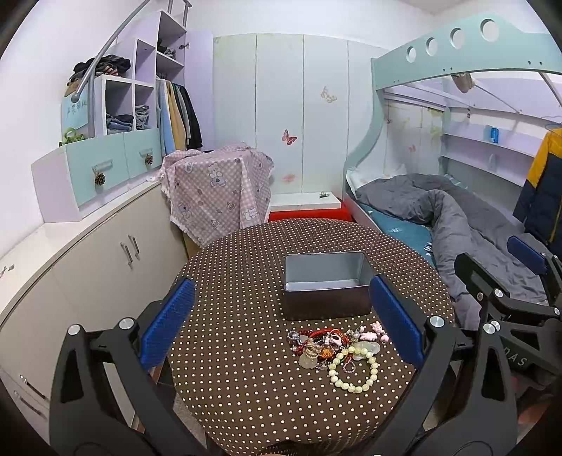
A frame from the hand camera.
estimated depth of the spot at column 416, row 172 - 181 cm
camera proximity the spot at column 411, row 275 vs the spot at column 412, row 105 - the spot at column 411, row 275
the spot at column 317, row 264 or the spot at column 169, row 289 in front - the spot at column 317, row 264
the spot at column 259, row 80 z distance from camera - 148 cm
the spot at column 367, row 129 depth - 167 cm
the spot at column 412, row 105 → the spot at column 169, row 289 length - 239 cm
